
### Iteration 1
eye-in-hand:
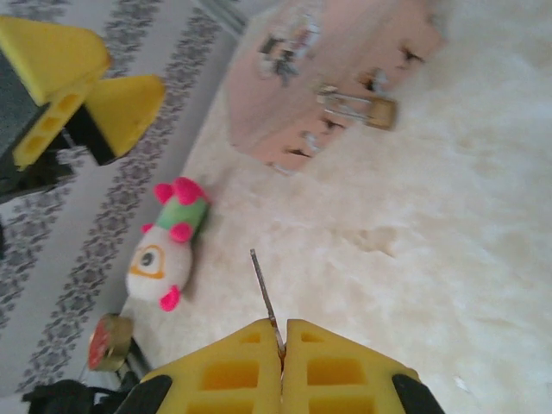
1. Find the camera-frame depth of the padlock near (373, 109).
34.5 cm
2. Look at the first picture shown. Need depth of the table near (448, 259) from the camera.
25.9 cm
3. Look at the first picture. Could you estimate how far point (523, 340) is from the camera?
20.9 cm

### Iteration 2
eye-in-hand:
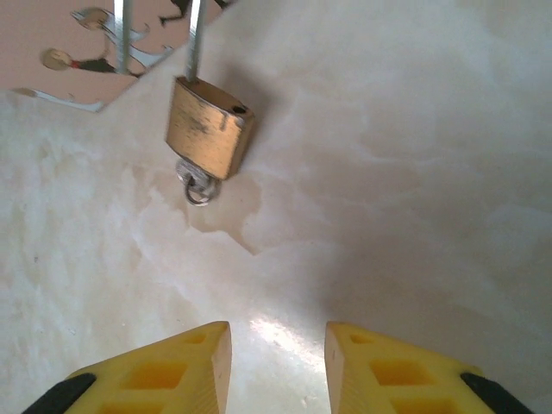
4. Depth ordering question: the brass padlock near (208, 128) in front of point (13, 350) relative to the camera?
yes
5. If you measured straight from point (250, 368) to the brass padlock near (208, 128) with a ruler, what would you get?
8.7 cm
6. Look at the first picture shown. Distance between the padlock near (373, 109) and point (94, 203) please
58.9 cm
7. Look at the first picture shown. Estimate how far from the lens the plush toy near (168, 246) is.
49.7 cm
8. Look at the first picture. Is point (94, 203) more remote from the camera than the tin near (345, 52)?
yes
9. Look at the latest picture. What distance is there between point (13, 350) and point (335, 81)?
26.7 cm
